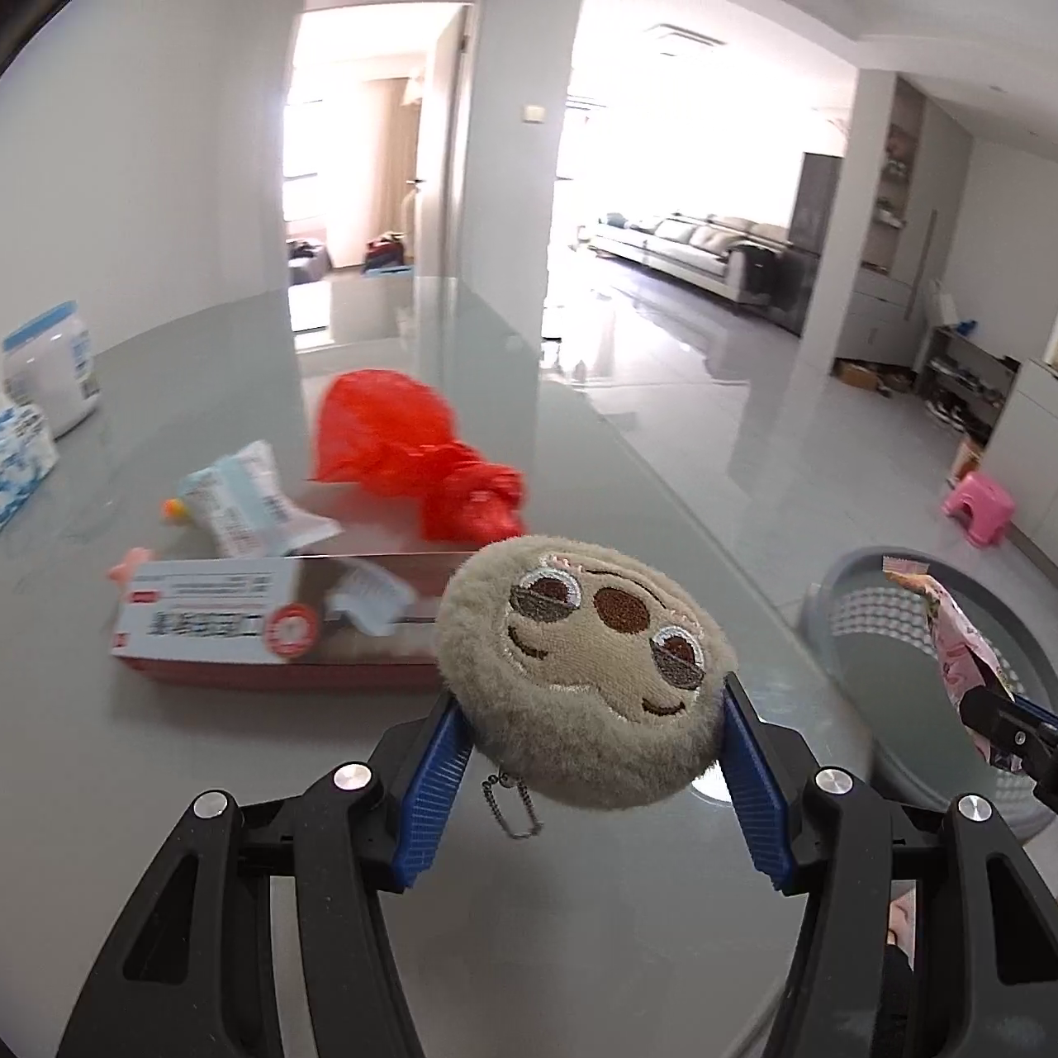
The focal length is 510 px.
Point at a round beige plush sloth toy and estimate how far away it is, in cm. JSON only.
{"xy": [586, 670], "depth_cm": 10.3}
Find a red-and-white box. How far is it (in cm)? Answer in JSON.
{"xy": [263, 628], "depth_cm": 17.7}
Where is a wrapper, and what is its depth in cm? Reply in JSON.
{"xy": [962, 653], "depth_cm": 18.3}
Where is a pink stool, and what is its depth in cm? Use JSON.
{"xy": [981, 505], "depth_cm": 174.1}
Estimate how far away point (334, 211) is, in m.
4.139
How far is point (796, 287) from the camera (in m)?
3.722
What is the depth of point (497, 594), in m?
0.107
